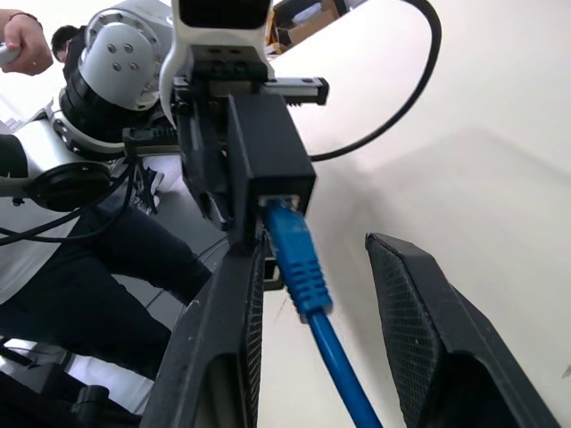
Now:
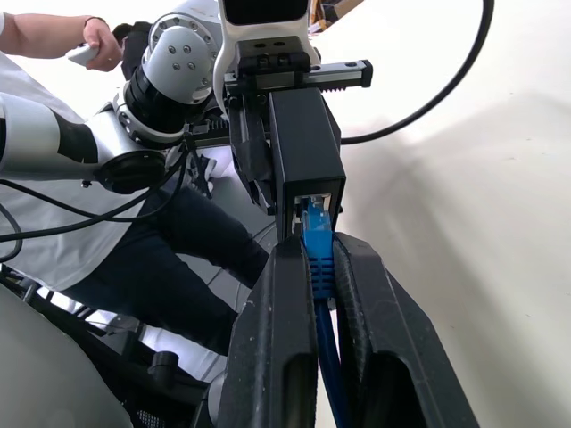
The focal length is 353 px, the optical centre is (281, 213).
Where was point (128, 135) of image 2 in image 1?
[64, 145]
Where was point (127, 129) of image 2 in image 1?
[63, 139]
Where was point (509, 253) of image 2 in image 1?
[461, 285]
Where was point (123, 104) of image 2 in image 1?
[58, 111]
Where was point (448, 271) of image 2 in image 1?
hidden
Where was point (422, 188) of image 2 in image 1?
[375, 215]
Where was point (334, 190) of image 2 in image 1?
moved
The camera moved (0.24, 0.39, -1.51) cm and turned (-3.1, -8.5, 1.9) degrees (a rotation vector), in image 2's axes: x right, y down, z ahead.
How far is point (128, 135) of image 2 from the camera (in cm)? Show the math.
In image 1: (64, 145)
Lens distortion: small
With the camera's turn undone = (64, 145) rotated by (3.1, 8.5, -1.9) degrees = (126, 137)
Disparity in x = 126 - 128 = -2 px, too small to triangulate
Estimated depth: about 30.9 cm
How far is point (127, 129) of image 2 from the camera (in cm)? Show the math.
In image 1: (63, 139)
Lens distortion: small
With the camera's turn undone = (63, 139) rotated by (3.1, 8.5, -1.9) degrees = (125, 131)
Disparity in x = 125 - 127 = -2 px, too small to triangulate
Estimated depth: about 30.7 cm
